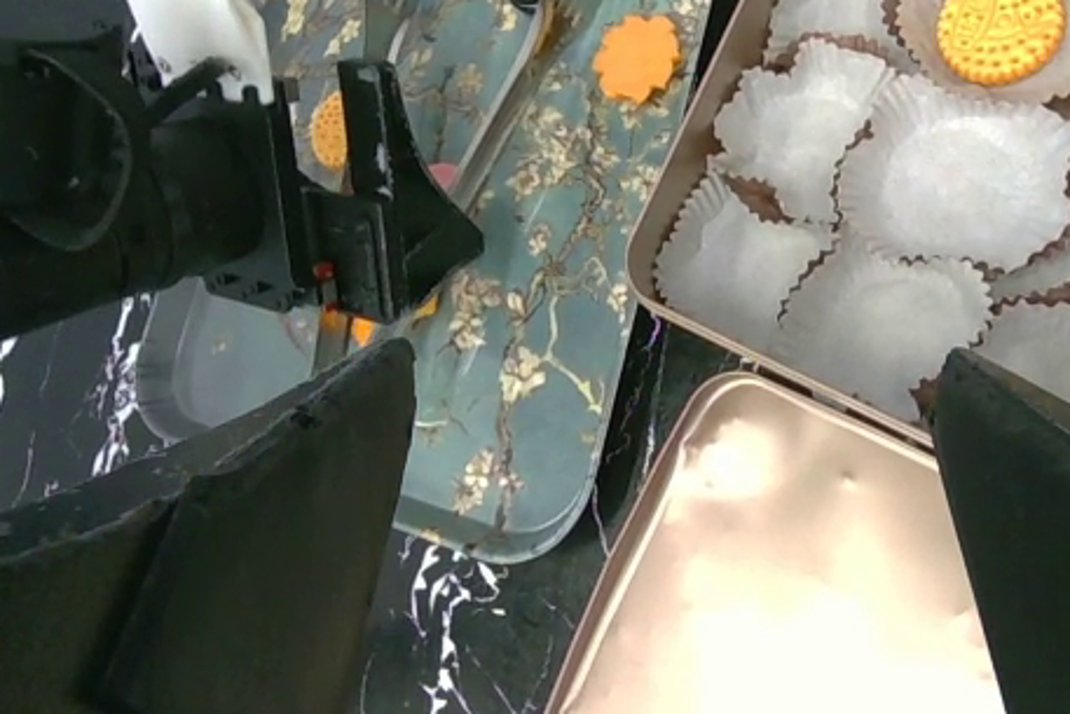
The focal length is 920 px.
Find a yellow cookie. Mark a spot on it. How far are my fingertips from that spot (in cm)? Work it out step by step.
Where the fingertips would meet: pixel (663, 371), depth ≈ 14.9 cm
Yellow cookie: pixel (1000, 29), depth ≈ 34.9 cm
Forward = object depth − fingertip depth = 34.9 − 14.9 = 20.0 cm
Right of the fingertips ≈ 12.7 cm
Down from the fingertips ≈ -10.4 cm
Distance = √(forward² + right² + down²) = √(20.0² + 12.7² + (-10.4)²) = 25.9 cm
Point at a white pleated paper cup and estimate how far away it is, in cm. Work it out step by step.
Pixel: (958, 176)
Opposite edges: (953, 256), (974, 100)
Apparent size = √((974 − 953)² + (256 − 100)²) = 157 px
True size ≈ 6.0 cm
Depth = focal length × true size / apparent size = 920 × 6.0 / 157 = 35.2 cm
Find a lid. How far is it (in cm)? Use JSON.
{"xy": [776, 644], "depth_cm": 34.3}
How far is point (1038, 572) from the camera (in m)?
0.106
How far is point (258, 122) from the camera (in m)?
0.330
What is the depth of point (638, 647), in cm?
36.6
